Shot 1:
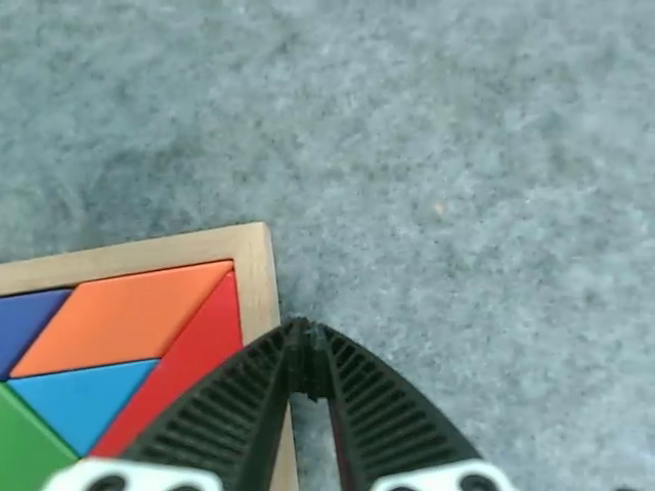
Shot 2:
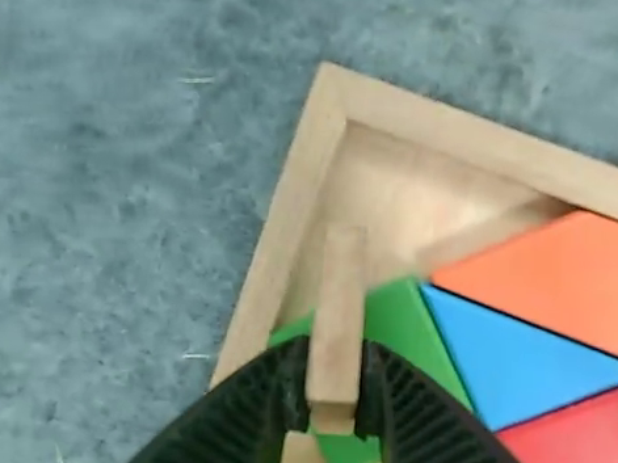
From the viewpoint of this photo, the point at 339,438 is 13.2 cm away.
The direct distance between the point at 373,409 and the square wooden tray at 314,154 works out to 5.6 cm.
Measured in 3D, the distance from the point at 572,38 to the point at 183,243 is 10.0 cm.
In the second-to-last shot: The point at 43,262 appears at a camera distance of 14.3 cm.
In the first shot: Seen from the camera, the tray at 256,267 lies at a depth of 13.3 cm.
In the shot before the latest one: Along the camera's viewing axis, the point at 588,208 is 13.3 cm out.
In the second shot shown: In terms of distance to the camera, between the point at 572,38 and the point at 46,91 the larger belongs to the point at 46,91.
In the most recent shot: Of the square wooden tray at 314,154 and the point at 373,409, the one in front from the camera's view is the point at 373,409.
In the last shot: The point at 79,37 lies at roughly 15.2 cm from the camera.
